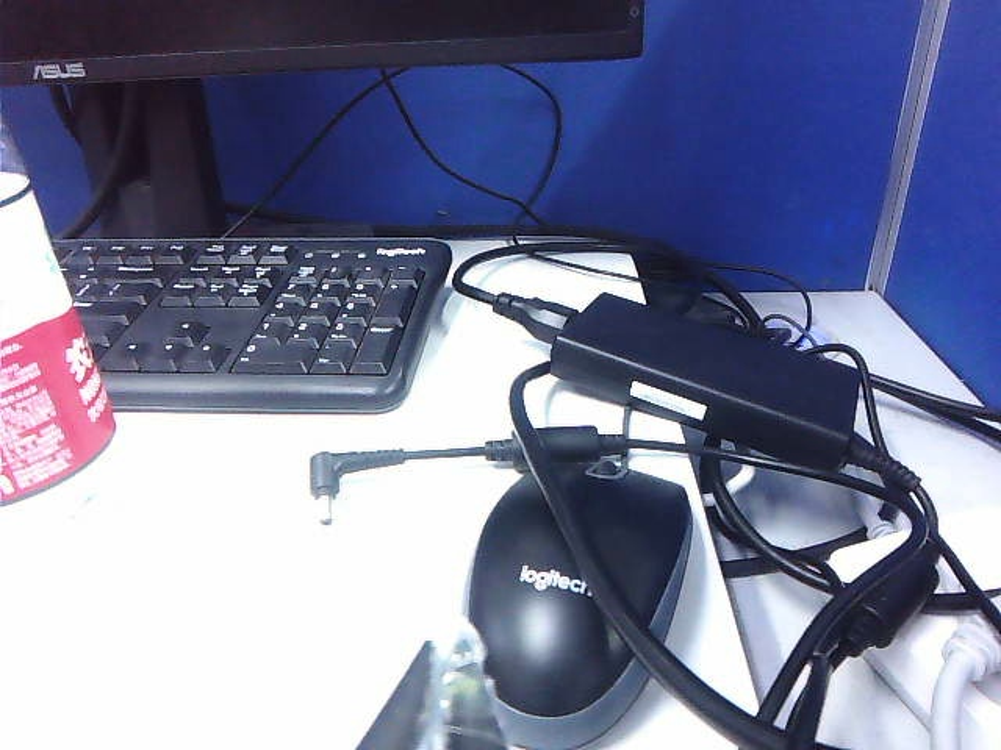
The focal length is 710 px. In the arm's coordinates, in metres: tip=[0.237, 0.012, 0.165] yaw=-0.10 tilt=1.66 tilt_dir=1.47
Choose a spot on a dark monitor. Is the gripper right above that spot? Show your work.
Dark monitor: at (85, 46)
Going straight down, the gripper lands: below the image
Offset right in the image ≈ -0.219 m
Offset up in the image ≈ 0.340 m
Image right, in the arm's axes = (cos(yaw), sin(yaw)) = (cos(-0.10), sin(-0.10)) = (0.995, -0.100)
Image up, in the arm's axes = (-sin(yaw), cos(yaw)) = (0.100, 0.995)
Move = offset right * image right + offset up * image up = -0.219 * (0.995, -0.100) + 0.340 * (0.100, 0.995) = (-0.184, 0.360) m
Goal = tip + move = (0.237, 0.012) + (-0.184, 0.360) = (0.053, 0.372) m
Length of the move = sqrt((-0.184)^2 + 0.360^2) = 0.404 m
Lined up (within 0.02 m)? 0.404 >= 0.02, so no
